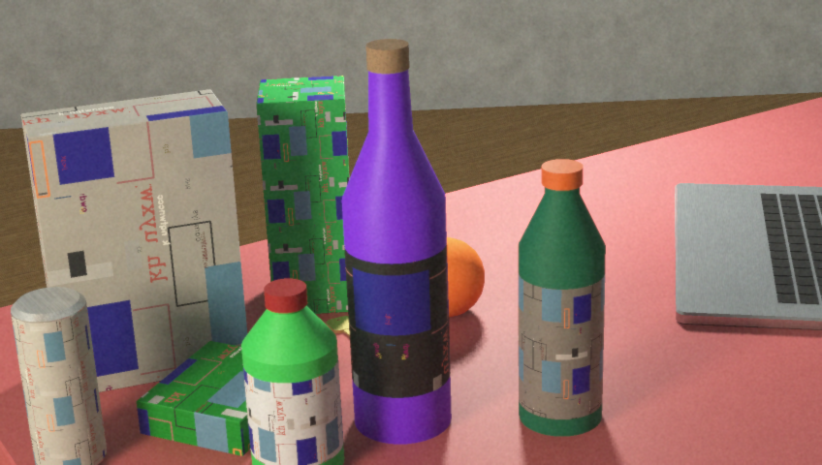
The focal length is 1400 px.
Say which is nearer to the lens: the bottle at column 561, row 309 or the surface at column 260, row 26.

The bottle at column 561, row 309.

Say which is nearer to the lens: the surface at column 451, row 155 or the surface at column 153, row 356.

The surface at column 153, row 356.

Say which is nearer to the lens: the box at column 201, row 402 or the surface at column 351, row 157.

The box at column 201, row 402.

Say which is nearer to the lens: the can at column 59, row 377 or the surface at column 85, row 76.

The can at column 59, row 377.

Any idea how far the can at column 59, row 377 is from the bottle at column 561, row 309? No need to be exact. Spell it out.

Three hundred sixty-four millimetres.

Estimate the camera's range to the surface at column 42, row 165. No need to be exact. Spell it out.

One thousand sixty-two millimetres.

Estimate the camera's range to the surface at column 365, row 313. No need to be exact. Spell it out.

One thousand twenty-three millimetres.

